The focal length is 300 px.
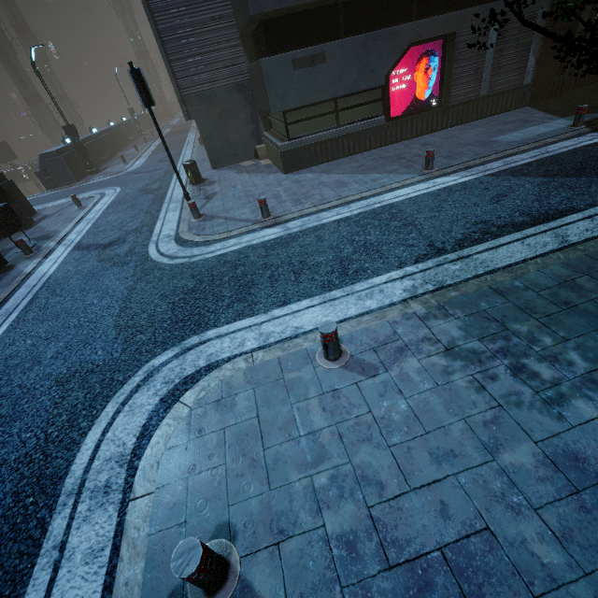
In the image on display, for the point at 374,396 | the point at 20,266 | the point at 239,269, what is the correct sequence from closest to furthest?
1. the point at 374,396
2. the point at 239,269
3. the point at 20,266

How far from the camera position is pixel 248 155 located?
14.4 meters

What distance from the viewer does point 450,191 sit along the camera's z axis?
7.52 meters

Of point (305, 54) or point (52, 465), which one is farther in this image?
point (305, 54)

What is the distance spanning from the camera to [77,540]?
2.94 meters

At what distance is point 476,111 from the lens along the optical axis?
11.9 m

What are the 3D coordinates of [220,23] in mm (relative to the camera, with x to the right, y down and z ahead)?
(-3023, -10663, 11586)

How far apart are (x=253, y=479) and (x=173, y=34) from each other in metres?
15.2

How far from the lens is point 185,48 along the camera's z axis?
11727 millimetres

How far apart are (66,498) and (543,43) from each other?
18.2m

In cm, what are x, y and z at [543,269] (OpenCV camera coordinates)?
(374, -45, 458)

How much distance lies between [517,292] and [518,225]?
7.26 feet

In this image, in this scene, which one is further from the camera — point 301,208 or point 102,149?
point 102,149

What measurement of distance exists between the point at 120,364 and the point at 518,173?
387 inches

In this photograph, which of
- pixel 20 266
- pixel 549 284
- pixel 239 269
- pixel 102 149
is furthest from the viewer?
pixel 102 149

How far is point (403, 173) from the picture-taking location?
9.02 meters

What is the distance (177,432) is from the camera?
3609 mm

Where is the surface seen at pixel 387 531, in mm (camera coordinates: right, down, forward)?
(737, 1937, 2494)

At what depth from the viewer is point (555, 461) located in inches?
104

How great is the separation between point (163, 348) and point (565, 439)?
522 cm

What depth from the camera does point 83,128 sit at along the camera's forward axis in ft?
177

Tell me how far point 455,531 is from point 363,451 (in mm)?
920

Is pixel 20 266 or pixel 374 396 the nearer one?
pixel 374 396
